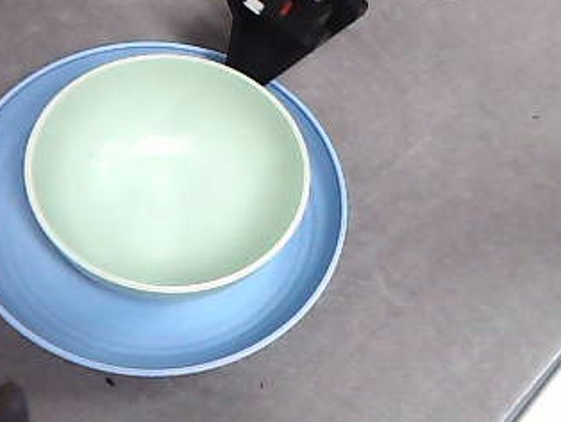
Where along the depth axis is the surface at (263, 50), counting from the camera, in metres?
Estimated at 0.454 metres.
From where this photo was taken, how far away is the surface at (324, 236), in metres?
Looks like 0.429 metres.
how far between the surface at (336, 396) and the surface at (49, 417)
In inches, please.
It's about 5.5 inches.
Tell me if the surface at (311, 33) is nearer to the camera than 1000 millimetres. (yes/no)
yes
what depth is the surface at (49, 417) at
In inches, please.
15.5 inches or so.
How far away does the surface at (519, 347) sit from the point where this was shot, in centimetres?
I'd estimate 44.6 centimetres.
